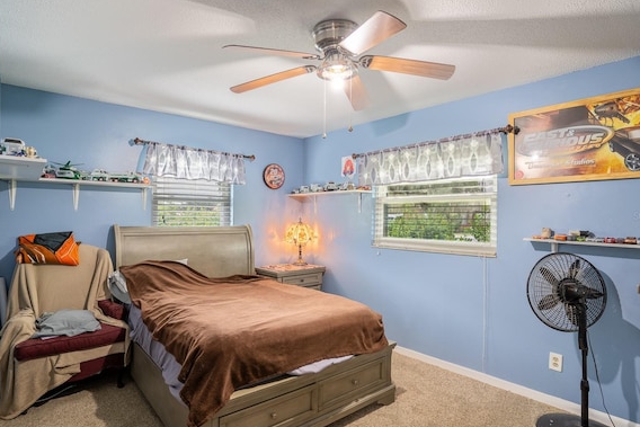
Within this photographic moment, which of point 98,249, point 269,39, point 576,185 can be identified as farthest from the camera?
point 98,249

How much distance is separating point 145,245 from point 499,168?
328 centimetres

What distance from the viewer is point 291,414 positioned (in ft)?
7.08

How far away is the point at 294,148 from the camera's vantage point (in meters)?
4.97

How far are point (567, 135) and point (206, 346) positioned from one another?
2.83 m

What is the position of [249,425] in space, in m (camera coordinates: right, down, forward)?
(-0.38, 1.15, 1.99)

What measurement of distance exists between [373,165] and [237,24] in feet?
7.44

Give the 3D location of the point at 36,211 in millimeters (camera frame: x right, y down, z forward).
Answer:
(-2444, -18, 3147)

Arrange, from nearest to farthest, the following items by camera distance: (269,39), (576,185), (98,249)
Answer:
(269,39), (576,185), (98,249)

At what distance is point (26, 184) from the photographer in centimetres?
310

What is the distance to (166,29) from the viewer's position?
215 cm

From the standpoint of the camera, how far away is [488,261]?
10.3ft

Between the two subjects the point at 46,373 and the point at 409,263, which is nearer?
the point at 46,373

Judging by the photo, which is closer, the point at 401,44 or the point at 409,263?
the point at 401,44

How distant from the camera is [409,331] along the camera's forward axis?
3701mm

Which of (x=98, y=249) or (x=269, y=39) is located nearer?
(x=269, y=39)

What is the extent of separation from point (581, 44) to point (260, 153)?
3.33 metres

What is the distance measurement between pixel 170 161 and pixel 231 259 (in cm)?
123

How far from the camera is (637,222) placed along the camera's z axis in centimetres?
242

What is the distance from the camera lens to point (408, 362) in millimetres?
3500

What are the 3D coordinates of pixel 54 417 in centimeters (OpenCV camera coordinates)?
(-175, 135, 240)

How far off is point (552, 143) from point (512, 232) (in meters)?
0.74

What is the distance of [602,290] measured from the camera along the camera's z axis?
2.28 m
